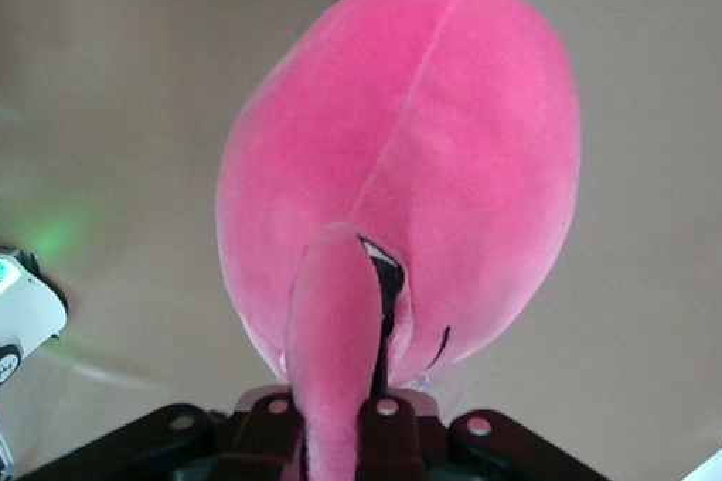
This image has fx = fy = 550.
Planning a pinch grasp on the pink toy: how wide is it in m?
0.167 m

